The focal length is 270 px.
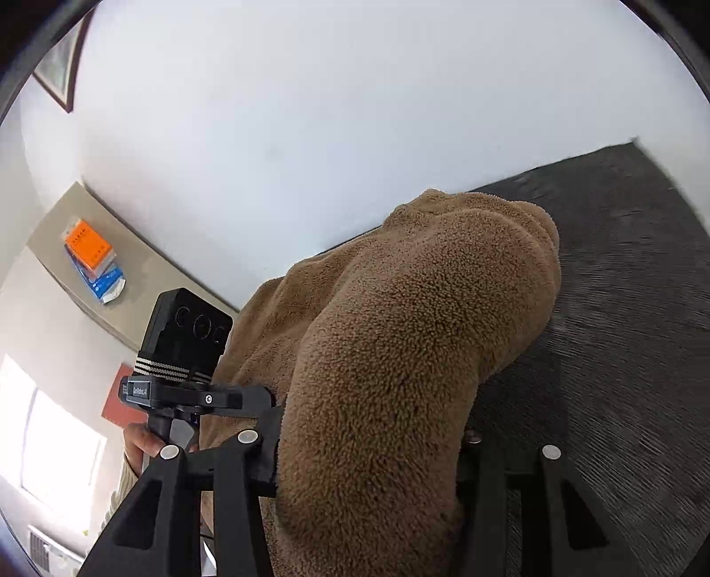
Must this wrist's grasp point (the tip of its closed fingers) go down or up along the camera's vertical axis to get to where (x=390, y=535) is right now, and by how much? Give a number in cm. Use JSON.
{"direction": "down", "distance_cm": 2.0}

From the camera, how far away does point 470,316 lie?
0.072 metres

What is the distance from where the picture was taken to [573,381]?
6.24 inches

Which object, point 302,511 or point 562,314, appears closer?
point 302,511

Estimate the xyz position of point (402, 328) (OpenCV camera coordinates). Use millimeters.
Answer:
(11, 5, 69)

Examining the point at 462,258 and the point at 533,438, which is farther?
the point at 533,438

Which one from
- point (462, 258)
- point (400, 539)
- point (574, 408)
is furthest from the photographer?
point (574, 408)

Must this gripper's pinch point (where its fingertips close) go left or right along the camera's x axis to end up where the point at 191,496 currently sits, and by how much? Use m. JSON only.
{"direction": "left", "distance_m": 0.051}

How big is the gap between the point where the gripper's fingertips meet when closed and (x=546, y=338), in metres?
0.176

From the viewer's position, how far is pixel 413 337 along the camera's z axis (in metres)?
0.069

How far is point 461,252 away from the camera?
7.8cm

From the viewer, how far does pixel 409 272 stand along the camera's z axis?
0.252 feet

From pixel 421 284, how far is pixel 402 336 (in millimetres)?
16

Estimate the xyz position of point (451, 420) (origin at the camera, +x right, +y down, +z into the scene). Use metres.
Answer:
(0.024, 0.029, 0.064)

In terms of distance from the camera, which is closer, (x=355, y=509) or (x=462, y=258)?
(x=355, y=509)

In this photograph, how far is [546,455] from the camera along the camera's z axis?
0.064 meters

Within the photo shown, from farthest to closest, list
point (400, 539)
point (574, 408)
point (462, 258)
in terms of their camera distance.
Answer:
point (574, 408) → point (462, 258) → point (400, 539)

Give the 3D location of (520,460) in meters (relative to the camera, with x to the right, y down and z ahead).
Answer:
(0.053, 0.049, 0.068)

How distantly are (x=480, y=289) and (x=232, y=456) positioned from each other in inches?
3.52

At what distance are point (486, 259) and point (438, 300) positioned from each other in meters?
0.022

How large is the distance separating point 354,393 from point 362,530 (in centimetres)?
3.7

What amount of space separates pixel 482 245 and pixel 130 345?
51.90 inches

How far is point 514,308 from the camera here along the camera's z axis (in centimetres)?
7.5

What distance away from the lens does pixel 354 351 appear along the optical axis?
68mm

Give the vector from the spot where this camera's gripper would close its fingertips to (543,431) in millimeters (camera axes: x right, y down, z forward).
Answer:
(138, 56, 27)

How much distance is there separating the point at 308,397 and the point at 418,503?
4.0 centimetres

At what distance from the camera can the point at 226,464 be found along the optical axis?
6.3 centimetres
